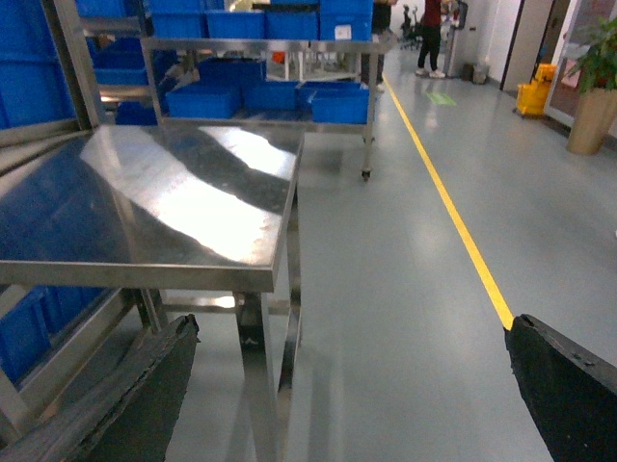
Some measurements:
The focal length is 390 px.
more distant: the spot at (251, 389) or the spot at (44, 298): spot at (44, 298)
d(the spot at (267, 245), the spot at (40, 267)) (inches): 11
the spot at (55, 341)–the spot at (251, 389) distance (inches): 28
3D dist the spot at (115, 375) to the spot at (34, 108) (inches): 43
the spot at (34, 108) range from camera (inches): 36
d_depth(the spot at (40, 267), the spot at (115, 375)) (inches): 16
